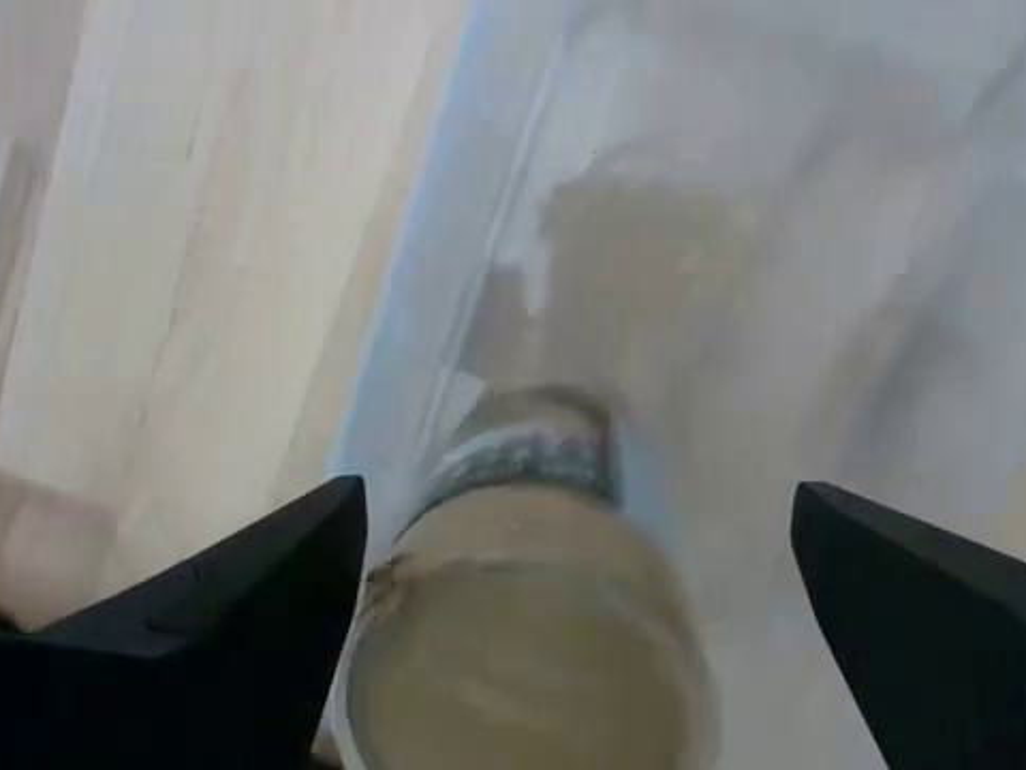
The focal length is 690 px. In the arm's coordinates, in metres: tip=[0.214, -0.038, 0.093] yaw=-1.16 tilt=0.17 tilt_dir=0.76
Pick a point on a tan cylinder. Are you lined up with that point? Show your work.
Tan cylinder: at (533, 621)
Where the gripper would land: (564, 512)
Offset right in the picture ≈ -0.005 m
Offset up in the picture ≈ -0.013 m
Picture right, in the arm's axes = (cos(yaw), sin(yaw)) = (cos(-1.16), sin(-1.16)) = (0.399, -0.917)
Picture up, in the arm's axes = (-sin(yaw), cos(yaw)) = (0.917, 0.399)
Move = offset right * picture right + offset up * picture up = -0.005 * (0.399, -0.917) + (-0.013) * (0.917, 0.399) = (-0.014, -0.001) m
Target = tip + move = (0.214, -0.038) + (-0.014, -0.001) = (0.200, -0.039) m
Distance to move = sqrt((-0.014)^2 + (-0.001)^2) = 0.014 m
Lined up (within 0.02 m)? 0.014 < 0.02, so yes
